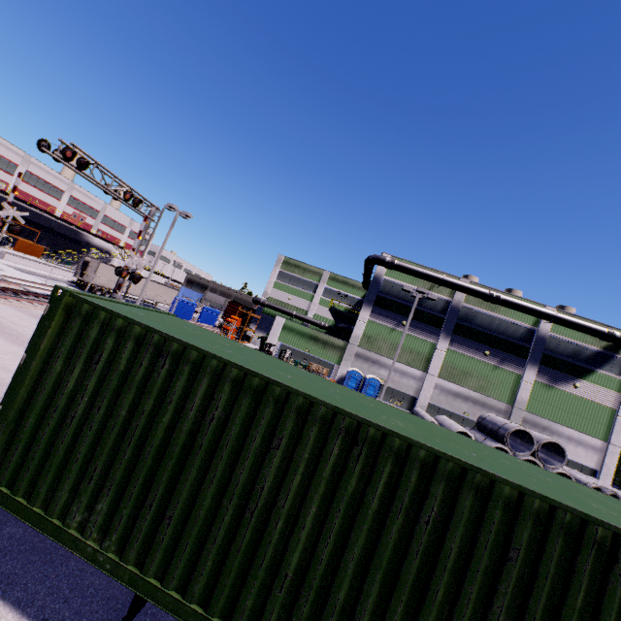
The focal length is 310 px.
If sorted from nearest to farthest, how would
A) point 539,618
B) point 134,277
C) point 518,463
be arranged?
point 539,618, point 518,463, point 134,277

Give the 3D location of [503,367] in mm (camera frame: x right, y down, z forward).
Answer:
(18125, 5342, 29219)

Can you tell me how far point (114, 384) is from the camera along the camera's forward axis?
135 inches

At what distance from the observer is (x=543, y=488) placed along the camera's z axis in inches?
118

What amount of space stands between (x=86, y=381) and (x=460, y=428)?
26.0 metres

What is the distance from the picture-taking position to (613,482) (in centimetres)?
5128

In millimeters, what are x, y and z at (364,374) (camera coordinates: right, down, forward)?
(5347, 6310, 30828)

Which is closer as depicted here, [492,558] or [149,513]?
[492,558]

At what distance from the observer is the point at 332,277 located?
49.1m

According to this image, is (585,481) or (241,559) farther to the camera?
(585,481)

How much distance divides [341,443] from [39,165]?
7129 cm

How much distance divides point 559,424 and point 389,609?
112 feet

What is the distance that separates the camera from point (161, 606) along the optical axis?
9.78 feet

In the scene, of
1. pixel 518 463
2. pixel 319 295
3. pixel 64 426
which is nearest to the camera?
pixel 64 426

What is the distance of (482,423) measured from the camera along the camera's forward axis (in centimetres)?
2669

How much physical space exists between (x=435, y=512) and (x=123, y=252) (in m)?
86.2

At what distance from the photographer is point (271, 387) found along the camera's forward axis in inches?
124

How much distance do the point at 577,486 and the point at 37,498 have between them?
21.3 feet

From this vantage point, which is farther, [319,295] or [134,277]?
[319,295]

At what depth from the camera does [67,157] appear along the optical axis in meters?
15.5

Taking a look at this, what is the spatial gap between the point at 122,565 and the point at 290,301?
46575 millimetres

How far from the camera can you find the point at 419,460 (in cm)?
286

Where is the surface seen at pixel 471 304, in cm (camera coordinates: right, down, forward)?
(1573, -62, 3042)
